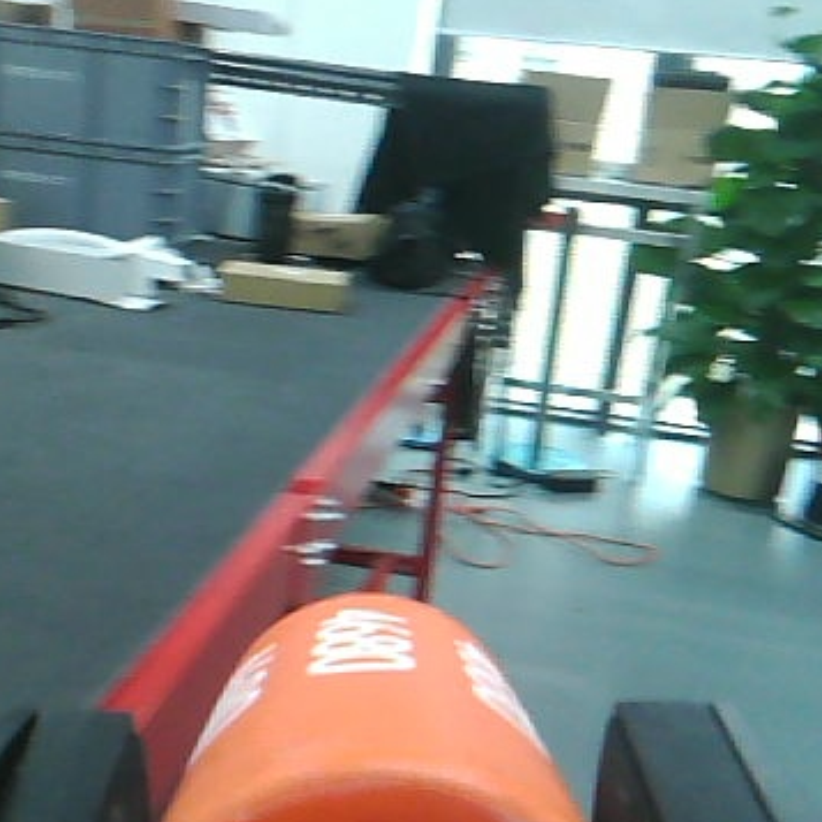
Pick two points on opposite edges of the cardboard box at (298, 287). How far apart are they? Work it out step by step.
Physical size: about 21.9 cm
Opposite edges: (225, 279), (348, 294)
Size in the image = sqrt((348 - 225)^2 + (294 - 279)^2) = 124 px
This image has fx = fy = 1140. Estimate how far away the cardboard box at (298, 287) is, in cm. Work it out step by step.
Distance from the camera = focal length * physical size / size in the image = 1140 * 21.9 / 124 = 201.3 cm
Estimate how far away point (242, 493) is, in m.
1.112
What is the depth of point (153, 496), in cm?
108.0
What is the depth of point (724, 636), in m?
2.536
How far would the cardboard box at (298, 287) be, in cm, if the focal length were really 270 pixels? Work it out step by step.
Distance from the camera = focal length * physical size / size in the image = 270 * 21.9 / 124 = 47.7 cm
